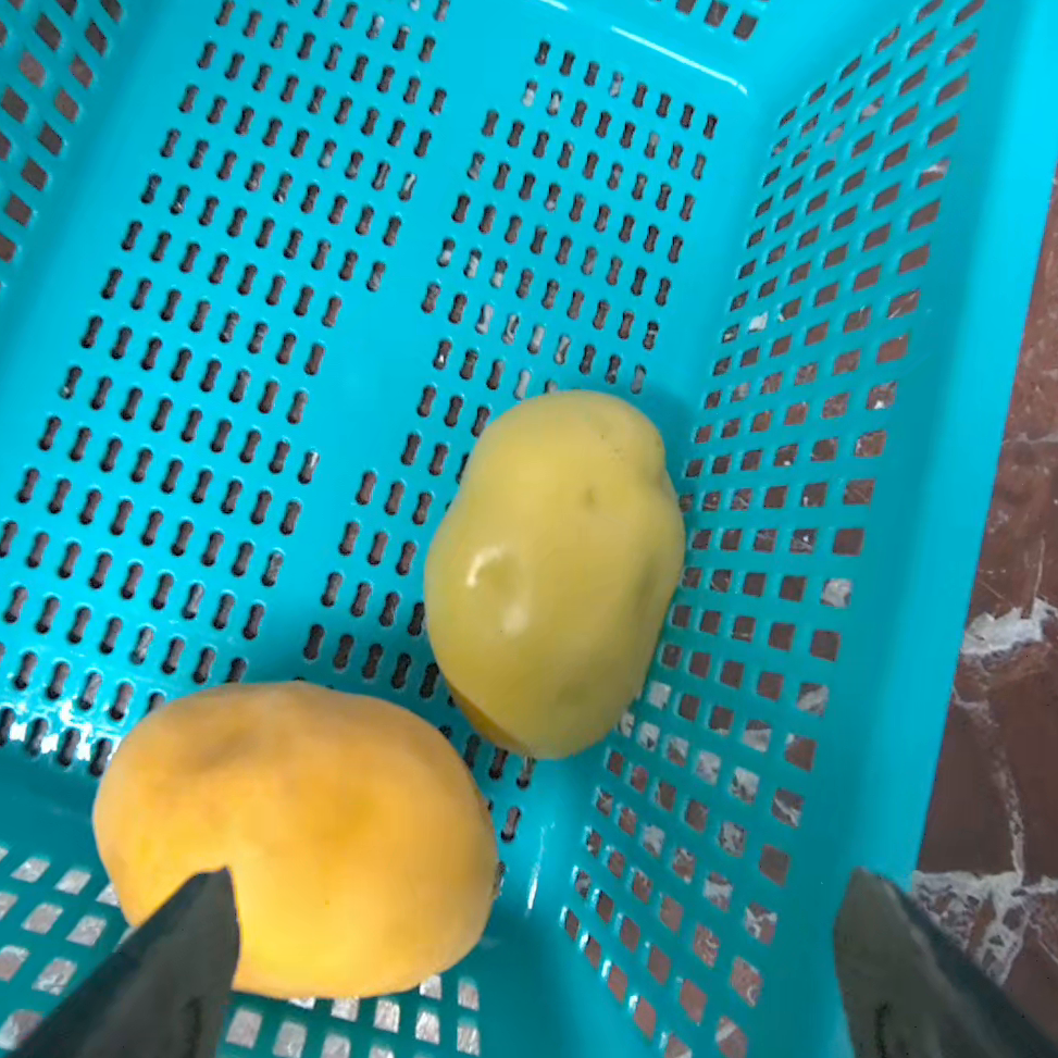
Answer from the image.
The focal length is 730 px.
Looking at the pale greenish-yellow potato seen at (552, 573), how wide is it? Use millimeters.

roughly 63 mm

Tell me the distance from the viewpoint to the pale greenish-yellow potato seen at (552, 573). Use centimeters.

Estimated at 17.8 cm.

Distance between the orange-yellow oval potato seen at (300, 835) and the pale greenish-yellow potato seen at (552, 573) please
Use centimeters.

Best guess: 7.6 cm.

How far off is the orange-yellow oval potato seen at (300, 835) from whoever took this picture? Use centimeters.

14.8 cm or so.

